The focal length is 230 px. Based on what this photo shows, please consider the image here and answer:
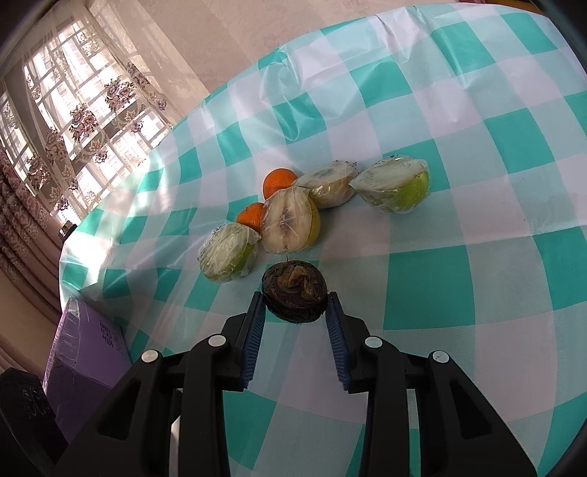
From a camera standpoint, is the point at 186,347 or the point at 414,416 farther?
the point at 186,347

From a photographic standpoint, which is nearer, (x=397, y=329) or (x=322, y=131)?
(x=397, y=329)

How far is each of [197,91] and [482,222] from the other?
914 millimetres

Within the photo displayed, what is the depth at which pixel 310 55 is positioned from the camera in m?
0.197

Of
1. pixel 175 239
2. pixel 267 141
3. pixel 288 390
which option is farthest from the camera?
pixel 175 239

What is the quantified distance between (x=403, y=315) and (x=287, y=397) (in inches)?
3.47

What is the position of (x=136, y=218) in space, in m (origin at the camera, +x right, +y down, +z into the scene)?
(-0.300, -0.047, 0.349)

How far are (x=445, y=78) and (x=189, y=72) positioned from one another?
81.7cm

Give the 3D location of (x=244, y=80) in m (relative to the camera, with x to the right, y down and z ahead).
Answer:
(-0.068, -0.215, 0.239)

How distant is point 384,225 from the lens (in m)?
0.170

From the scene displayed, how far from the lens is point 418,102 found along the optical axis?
0.557ft

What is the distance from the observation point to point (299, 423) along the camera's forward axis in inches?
4.04

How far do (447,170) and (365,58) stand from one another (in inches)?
6.01

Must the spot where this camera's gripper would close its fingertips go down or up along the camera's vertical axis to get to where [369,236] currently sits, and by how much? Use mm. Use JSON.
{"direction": "up", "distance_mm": 42}

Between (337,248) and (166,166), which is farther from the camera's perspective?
(166,166)

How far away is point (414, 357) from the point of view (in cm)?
7.2

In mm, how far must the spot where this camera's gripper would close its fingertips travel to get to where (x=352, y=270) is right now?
53

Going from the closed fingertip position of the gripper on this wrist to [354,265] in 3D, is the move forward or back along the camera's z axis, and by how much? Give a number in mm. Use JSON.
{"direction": "forward", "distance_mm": 32}

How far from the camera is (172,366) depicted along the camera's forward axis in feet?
0.223

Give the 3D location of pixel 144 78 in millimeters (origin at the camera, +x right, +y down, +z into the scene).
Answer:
(-718, -780, 671)

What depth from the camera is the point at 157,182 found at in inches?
14.98

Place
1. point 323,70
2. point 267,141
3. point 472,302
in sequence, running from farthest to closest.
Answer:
point 267,141
point 323,70
point 472,302

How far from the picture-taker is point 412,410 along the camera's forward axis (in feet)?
0.260

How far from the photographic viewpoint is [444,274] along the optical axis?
0.118 metres

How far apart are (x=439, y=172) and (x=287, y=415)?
21.8 centimetres

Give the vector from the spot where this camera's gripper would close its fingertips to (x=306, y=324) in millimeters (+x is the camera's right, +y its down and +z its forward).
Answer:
(6, 20, 20)

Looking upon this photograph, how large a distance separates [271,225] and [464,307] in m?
0.166
